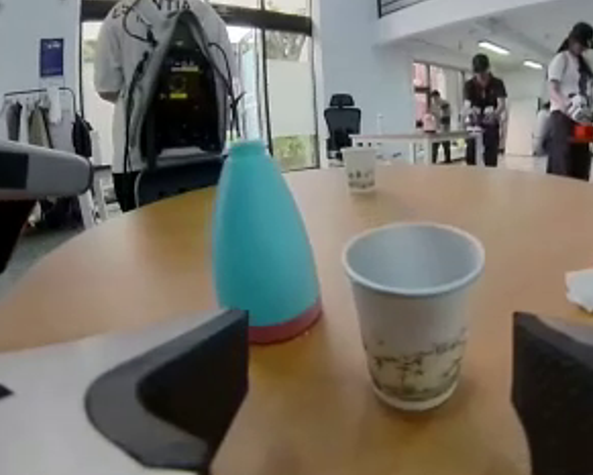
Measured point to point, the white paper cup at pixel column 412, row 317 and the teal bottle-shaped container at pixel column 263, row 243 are 11.7 centimetres apart.
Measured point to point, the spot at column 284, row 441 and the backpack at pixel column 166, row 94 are 99.0 centimetres apart.
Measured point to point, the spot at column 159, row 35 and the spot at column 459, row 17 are 433.7 centimetres apart.
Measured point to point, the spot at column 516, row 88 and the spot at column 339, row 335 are 708.5 centimetres apart.
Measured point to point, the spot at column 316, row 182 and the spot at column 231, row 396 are 69.1 centimetres apart.
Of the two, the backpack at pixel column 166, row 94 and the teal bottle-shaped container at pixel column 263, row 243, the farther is the backpack.
